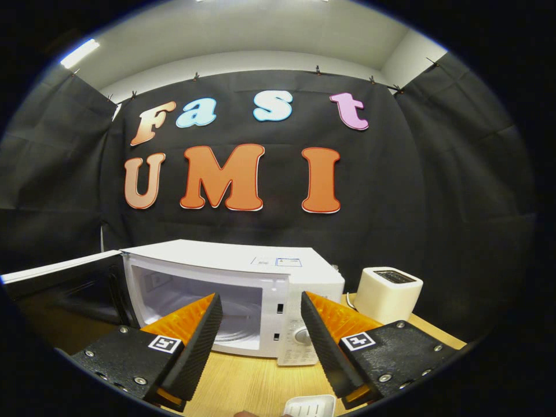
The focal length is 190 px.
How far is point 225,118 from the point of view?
0.734 metres

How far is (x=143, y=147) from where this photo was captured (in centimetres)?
69.1

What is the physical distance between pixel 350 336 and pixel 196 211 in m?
0.736

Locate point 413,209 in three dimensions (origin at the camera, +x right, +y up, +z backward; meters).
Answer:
(0.652, 0.002, -0.699)

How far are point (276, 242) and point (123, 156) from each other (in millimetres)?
926

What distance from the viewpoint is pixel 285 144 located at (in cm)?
74.0

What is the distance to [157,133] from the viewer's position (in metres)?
0.707

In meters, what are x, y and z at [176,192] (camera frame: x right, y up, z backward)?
(-0.423, 0.079, -0.683)

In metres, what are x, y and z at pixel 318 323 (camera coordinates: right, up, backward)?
(0.030, -0.087, -0.099)

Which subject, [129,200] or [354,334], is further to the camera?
[129,200]

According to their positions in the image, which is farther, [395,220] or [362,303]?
[395,220]

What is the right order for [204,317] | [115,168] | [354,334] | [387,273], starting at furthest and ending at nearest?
1. [115,168]
2. [387,273]
3. [204,317]
4. [354,334]

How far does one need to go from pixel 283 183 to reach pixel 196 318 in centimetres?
66.4

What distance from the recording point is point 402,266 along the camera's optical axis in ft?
2.210

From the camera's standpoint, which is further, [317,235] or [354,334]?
[317,235]

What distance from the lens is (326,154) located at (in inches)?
29.06

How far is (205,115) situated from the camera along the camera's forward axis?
0.728m

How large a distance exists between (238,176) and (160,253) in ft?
1.614

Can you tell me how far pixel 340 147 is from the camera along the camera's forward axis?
0.744 meters

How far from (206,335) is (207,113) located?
938mm

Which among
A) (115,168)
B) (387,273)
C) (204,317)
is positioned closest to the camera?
(204,317)

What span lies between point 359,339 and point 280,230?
25.51 inches

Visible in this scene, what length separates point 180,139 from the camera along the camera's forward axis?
2.317 feet
